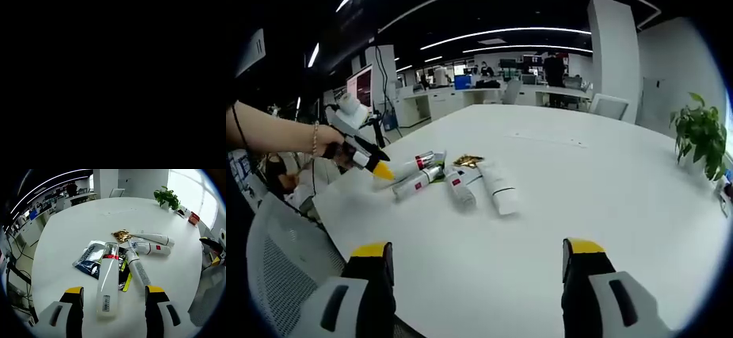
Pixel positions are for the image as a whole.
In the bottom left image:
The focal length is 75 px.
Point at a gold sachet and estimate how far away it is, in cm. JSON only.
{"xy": [122, 235], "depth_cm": 27.3}
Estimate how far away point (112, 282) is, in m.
0.132
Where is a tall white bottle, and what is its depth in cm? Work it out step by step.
Location: (108, 278)
Edges: (98, 280), (118, 280)
Apparent span = 118 - 98 = 20 px
Physical span ≈ 3.8 cm
Distance = focal length × physical span / apparent span = 75 × 3.8 / 20 = 14.2 cm
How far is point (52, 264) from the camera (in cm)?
19.0
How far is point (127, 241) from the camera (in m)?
0.253
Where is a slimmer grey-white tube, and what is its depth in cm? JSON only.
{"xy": [137, 266], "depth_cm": 16.1}
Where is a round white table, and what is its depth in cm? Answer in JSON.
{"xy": [70, 225], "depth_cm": 34.0}
